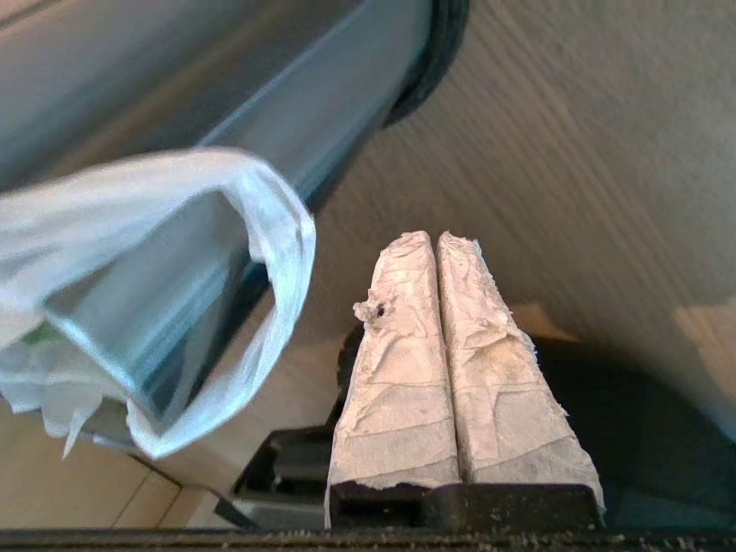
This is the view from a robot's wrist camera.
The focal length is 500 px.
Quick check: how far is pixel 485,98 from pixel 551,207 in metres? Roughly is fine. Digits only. 0.11
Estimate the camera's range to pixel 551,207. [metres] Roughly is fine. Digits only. 0.40
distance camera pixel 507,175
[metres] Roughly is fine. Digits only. 0.39
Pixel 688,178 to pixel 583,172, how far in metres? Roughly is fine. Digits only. 0.07
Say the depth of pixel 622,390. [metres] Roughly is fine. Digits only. 0.48
